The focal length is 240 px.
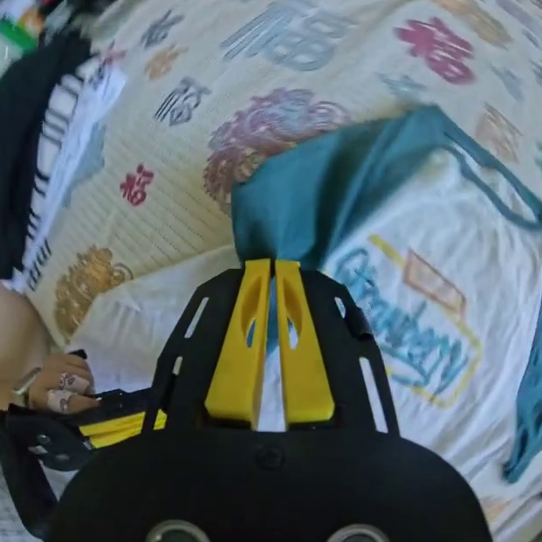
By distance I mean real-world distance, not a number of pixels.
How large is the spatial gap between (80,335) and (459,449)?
513 mm

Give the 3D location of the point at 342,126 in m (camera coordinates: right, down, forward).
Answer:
(0.075, -0.152, 0.222)

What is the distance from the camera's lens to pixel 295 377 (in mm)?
67

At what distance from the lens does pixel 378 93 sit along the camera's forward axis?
217 millimetres

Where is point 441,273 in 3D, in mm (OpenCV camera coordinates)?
(170, 3, 208)

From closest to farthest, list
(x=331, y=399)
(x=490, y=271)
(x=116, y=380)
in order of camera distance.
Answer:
(x=331, y=399), (x=490, y=271), (x=116, y=380)

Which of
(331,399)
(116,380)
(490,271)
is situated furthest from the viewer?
(116,380)

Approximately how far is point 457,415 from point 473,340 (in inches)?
3.57

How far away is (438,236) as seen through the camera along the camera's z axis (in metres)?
0.208

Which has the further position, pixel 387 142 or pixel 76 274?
pixel 76 274

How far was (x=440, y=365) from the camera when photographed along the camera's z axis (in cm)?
20.7

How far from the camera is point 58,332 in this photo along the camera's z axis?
27.0cm

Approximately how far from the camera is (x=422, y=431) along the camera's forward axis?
20.7 centimetres

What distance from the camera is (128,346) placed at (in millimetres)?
249

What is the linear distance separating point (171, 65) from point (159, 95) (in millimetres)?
58

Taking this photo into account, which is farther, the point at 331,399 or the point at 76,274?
the point at 76,274

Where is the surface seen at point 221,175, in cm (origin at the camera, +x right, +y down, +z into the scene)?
(-5.2, -9.9, 23.8)

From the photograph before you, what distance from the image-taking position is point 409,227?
21.3 cm

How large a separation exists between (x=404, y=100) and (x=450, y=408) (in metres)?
0.352

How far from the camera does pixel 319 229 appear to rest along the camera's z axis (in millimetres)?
222

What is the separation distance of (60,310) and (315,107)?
423 millimetres

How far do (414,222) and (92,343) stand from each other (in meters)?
0.400
